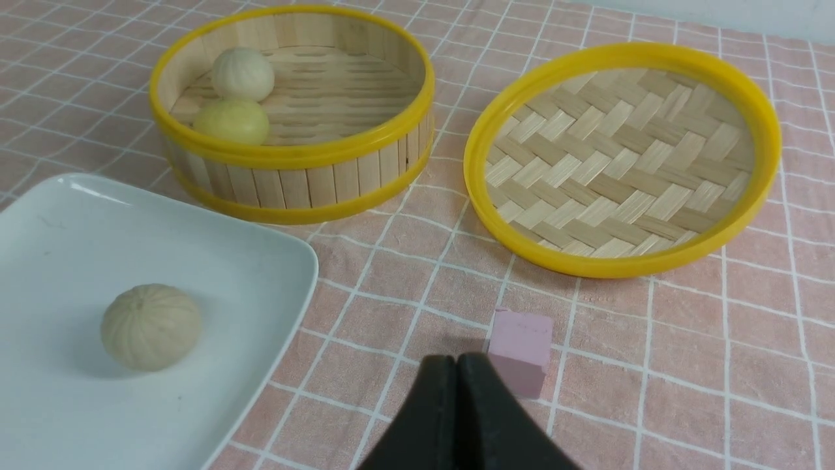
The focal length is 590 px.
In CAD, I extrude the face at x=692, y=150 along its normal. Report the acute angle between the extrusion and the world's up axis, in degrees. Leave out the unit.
30
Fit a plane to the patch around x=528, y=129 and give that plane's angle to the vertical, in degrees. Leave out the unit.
72
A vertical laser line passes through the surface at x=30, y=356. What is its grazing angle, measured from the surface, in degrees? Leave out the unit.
90
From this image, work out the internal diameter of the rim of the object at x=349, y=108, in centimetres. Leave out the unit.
21
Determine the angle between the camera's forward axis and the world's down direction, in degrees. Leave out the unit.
45
